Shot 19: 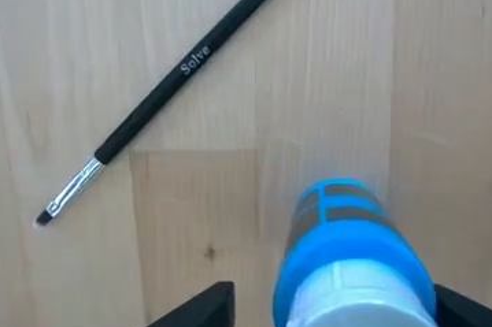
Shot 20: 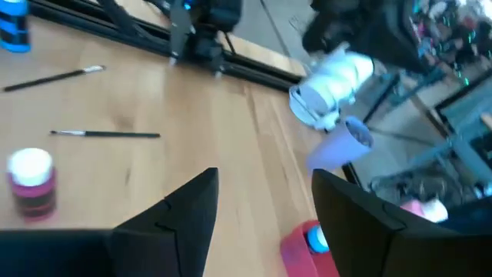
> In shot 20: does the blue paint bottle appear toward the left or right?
Left.
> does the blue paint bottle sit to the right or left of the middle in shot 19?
Right.
